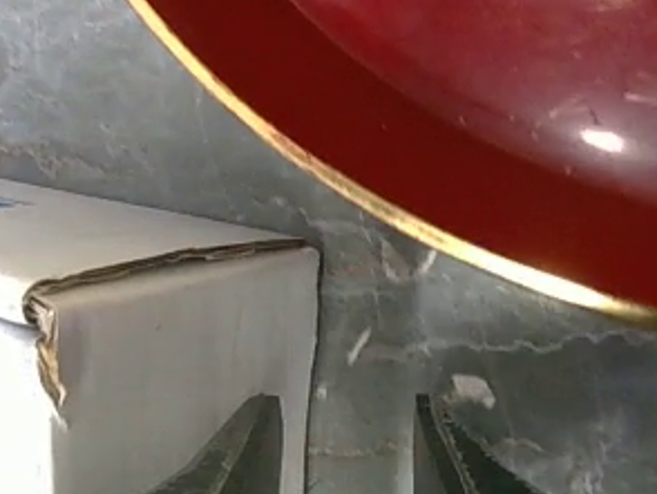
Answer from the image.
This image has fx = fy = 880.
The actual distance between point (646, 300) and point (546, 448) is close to 0.047m.
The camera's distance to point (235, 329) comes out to 0.142m.
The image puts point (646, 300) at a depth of 0.100m.
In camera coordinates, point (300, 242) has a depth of 0.160m.
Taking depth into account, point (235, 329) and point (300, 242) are 0.025m apart.
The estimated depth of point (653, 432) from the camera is 0.128m.
